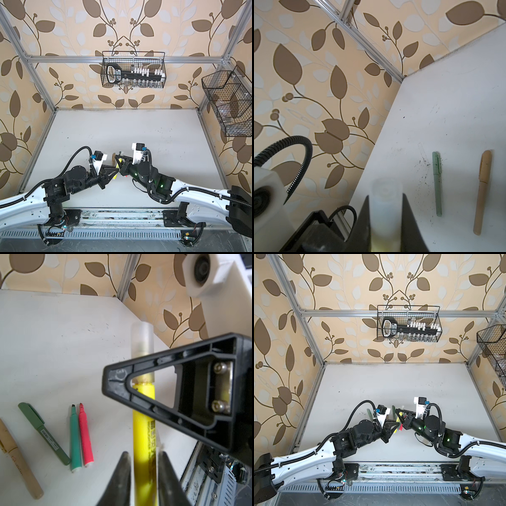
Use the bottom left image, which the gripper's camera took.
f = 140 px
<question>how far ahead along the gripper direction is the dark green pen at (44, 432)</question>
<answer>That'd be 11.6 centimeters.</answer>
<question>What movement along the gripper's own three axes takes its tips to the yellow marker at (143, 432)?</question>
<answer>0.1 centimeters to the left, 2.0 centimeters up and 0.2 centimeters forward.</answer>
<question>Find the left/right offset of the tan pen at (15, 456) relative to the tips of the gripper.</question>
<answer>That's 19.4 centimeters to the left.</answer>
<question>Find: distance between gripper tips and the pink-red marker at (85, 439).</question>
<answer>Estimated at 21.1 centimeters.</answer>
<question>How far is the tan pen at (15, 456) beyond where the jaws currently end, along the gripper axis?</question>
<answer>7.7 centimeters.</answer>
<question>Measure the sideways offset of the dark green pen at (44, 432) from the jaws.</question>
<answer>From here, 17.5 centimeters to the left.</answer>
